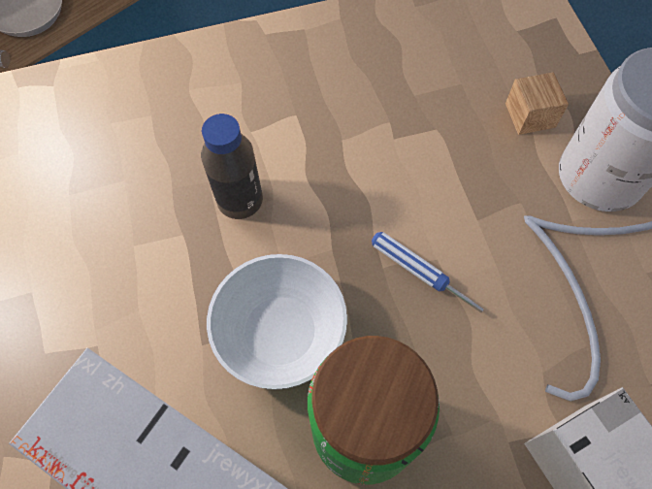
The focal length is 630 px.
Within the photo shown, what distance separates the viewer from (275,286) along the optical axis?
1.798ft

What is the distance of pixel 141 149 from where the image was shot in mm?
621

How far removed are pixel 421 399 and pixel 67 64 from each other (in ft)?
1.718

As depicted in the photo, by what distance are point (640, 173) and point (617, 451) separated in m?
0.228

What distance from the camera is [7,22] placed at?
1.484 m

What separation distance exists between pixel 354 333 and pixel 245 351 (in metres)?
0.094

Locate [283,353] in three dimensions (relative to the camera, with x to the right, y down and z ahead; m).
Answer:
(-0.036, 0.092, 0.529)

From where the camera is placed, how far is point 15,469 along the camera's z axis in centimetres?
49.6

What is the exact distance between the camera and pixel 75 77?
0.659m

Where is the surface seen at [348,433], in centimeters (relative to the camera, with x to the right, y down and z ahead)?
(1.4, 11.3, 37.5)

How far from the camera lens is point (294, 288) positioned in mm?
547

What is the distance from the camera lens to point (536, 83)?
601 millimetres

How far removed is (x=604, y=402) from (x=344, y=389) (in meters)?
0.194

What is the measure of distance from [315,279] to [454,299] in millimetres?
124

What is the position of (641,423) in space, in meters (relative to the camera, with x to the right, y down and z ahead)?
(0.219, 0.124, 0.436)

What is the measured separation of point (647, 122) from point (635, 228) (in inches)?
5.26

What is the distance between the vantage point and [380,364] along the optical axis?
392mm

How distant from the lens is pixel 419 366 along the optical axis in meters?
0.391
